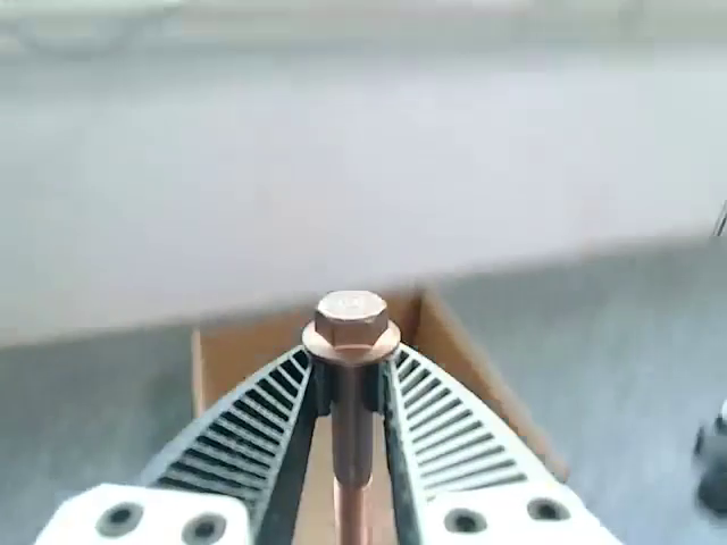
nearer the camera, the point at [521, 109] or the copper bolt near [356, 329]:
copper bolt near [356, 329]
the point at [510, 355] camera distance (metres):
0.447
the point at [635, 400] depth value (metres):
0.404
